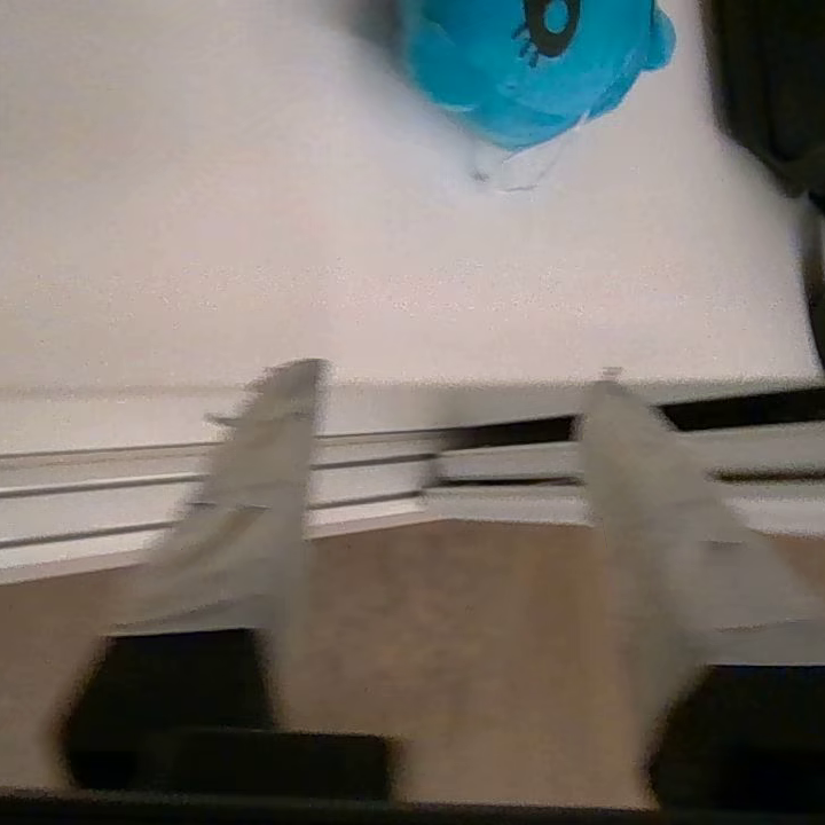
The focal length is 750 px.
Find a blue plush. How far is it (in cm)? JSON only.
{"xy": [527, 64], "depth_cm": 25.3}
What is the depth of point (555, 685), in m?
1.054
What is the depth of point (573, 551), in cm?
111.0
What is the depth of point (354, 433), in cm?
79.4
